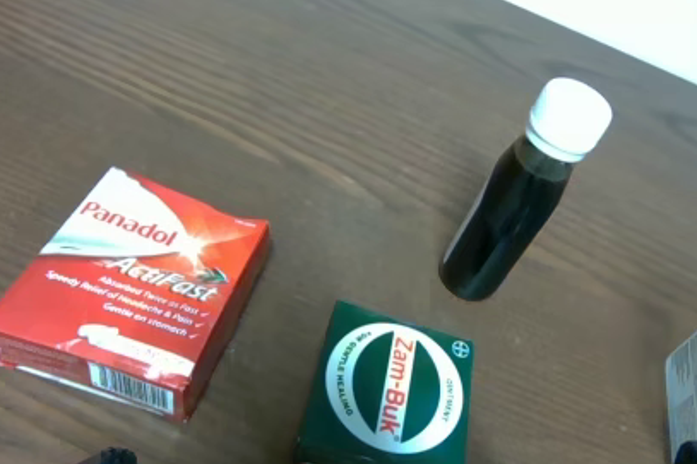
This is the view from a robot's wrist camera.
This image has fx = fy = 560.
**Question:** Between the white cap near column 569, row 113 and the small green Zam-Buk box near column 382, row 437, what's the distance?
**Answer:** around 143 mm

**Question:** Check whether the width of the white cap near column 569, row 113 is under 70 mm.
**Answer:** yep

